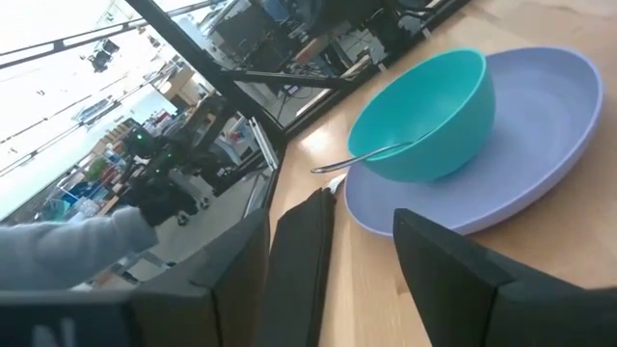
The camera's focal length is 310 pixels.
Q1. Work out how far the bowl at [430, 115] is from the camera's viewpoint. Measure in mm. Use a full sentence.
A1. The bowl at [430, 115] appears at a camera distance of 356 mm.

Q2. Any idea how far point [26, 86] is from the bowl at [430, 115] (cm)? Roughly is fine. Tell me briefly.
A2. Straight-line distance, point [26, 86] to the bowl at [430, 115]: 434 cm.

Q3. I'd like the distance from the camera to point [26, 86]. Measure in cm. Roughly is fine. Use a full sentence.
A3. Along the camera's viewing axis, point [26, 86] is 325 cm out.

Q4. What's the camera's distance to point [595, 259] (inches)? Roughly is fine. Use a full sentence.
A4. The distance between the lens and point [595, 259] is 7 in.

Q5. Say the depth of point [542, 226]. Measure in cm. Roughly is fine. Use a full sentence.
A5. The distance from the camera to point [542, 226] is 22 cm.

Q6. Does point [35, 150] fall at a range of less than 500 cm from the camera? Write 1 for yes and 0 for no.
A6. 1

